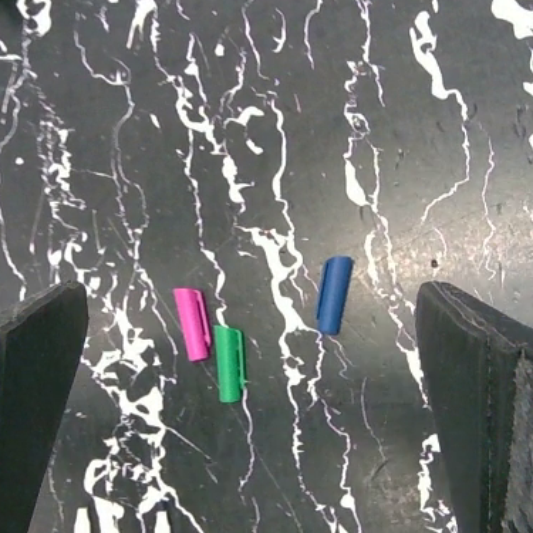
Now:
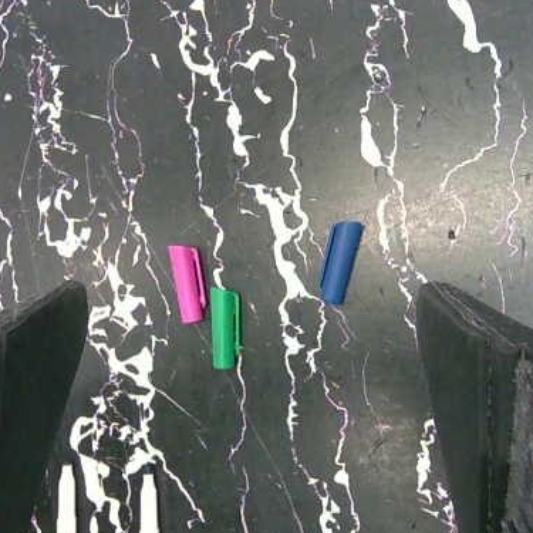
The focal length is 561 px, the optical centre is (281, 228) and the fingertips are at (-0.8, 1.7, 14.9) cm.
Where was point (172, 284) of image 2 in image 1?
[178, 325]
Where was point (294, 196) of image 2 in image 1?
[288, 237]
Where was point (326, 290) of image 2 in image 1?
[322, 322]
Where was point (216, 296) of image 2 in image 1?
[220, 333]
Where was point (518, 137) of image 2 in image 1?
[487, 171]
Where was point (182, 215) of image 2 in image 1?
[185, 260]
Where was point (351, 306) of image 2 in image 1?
[347, 335]
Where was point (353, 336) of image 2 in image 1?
[350, 363]
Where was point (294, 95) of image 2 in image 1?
[283, 145]
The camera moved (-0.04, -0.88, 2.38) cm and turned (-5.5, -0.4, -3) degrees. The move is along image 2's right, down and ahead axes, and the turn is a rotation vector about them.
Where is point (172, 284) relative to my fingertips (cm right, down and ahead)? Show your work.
In image 1: (178, 325)
Lens distortion: small
With the camera's turn undone = (178, 325) rotated by (5.5, 0.4, 3) degrees = (180, 265)
Disparity in y = 265 − 284 = -19 px
Pixels from centre = 265 − 228 = 37 px
Depth = (focal length × move down − pixels from centre × move ahead) / disparity = (561 × (-0.88) − 37 × 2.38) / (-19) = (-493.68 − 88.06) / (-19) = -581.74 / (-19) = 30.6 cm
Right of the camera = (x − centre x) × depth / focal length = (172 − 281) × 30.6 / 561 = -5.9 cm
Down from the camera = (y − centre y) × depth / focal length = (284 − 228) × 30.6 / 561 = 3.1 cm
Offset = (right, down, depth) − fingertips = (-5.9, 3.1, 30.6) − (-0.8, 1.7, 14.9) = (-5.1, 1.4, 15.7) cm
If I closed now, would that point be between the fingertips? no
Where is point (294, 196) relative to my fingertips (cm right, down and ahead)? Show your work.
In image 1: (288, 237)
Lens distortion: small, but the point shifts too little to triangulate reliably
Depth ≈ 29.1 cm
Right of the camera = (x − centre x) × depth / focal length = (294 − 281) × 29.1 / 561 = 0.7 cm
Down from the camera = (y − centre y) × depth / focal length = (196 − 228) × 29.1 / 561 = -1.7 cm
Offset = (right, down, depth) − fingertips = (0.7, -1.7, 29.1) − (-0.8, 1.7, 14.9) = (1.5, -3.4, 14.2) cm
If I closed now, would that point be between the fingertips? no
